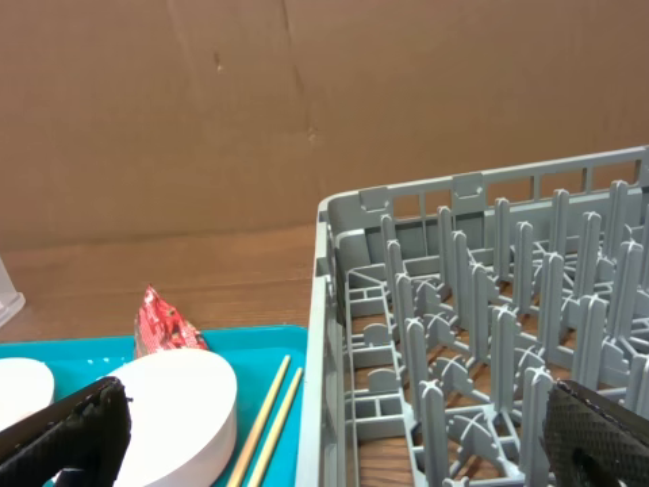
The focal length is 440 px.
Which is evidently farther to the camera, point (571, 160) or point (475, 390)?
point (571, 160)

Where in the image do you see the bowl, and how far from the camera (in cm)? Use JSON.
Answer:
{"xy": [171, 399], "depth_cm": 33.6}

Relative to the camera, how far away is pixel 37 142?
67.6cm

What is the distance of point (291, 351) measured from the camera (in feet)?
1.305

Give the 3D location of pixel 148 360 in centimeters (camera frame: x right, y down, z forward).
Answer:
(-13.6, 9.0, 34.2)

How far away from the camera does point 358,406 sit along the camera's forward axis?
313 millimetres

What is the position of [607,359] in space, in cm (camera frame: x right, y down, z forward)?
(19.4, 7.9, 29.3)

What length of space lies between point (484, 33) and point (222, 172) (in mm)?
390

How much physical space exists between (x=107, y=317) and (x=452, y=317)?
1.273 ft

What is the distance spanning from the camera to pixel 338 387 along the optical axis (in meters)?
0.261

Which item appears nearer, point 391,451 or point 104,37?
point 391,451

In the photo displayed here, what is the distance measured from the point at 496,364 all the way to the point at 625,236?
0.250 meters

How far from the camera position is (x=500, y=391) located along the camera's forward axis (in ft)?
0.907

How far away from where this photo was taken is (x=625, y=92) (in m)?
0.505

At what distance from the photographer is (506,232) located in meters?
0.398

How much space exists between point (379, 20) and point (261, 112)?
189mm

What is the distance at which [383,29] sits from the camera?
1.700 feet

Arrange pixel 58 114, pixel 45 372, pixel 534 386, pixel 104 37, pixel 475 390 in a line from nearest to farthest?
1. pixel 534 386
2. pixel 475 390
3. pixel 45 372
4. pixel 104 37
5. pixel 58 114
